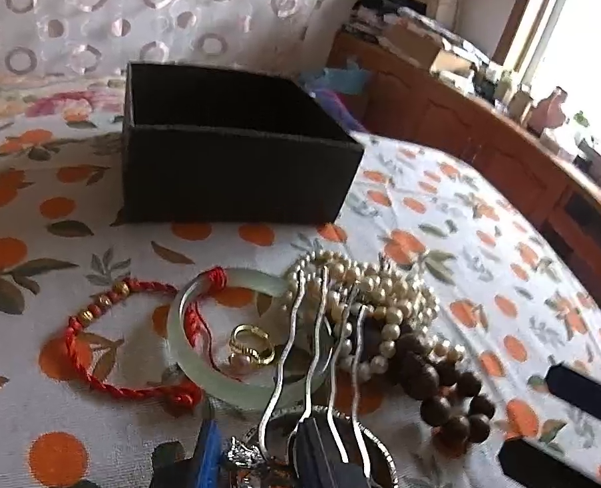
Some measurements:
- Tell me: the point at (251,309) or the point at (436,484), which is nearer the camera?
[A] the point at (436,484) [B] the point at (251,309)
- [A]
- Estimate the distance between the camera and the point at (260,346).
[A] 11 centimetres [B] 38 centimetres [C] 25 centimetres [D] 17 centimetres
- [D]
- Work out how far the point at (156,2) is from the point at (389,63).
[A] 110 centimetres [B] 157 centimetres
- [A]
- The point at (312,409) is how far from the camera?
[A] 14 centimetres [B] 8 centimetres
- [A]
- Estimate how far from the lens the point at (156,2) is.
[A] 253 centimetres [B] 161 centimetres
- [B]
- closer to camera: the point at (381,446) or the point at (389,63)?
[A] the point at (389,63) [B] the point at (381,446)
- [B]
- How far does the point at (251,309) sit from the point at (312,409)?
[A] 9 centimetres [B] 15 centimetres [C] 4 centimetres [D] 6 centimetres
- [D]
